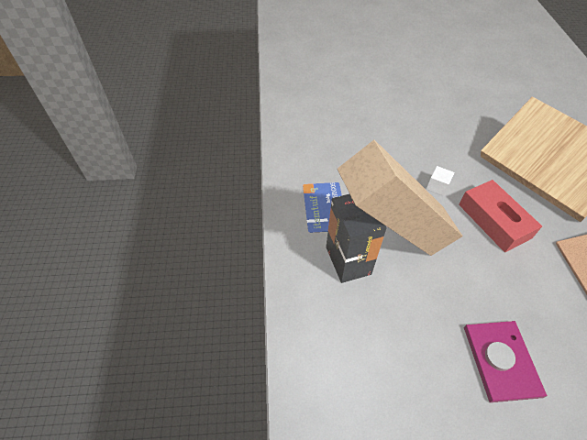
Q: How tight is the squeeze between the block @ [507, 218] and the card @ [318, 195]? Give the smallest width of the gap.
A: 16.2 centimetres
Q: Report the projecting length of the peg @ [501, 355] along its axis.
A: 0.7 centimetres
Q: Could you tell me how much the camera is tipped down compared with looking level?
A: 53°
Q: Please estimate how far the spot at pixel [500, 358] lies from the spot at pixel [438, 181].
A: 24.5 centimetres
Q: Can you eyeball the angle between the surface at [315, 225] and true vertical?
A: 90°
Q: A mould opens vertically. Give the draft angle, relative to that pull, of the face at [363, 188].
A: 50°
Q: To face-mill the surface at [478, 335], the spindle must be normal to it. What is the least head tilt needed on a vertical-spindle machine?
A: 0°
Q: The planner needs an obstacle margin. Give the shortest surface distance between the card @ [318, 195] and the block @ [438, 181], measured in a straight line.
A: 12.4 centimetres
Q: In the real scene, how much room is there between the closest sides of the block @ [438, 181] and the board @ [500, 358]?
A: 19.4 centimetres
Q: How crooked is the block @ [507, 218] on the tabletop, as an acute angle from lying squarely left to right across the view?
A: 63°
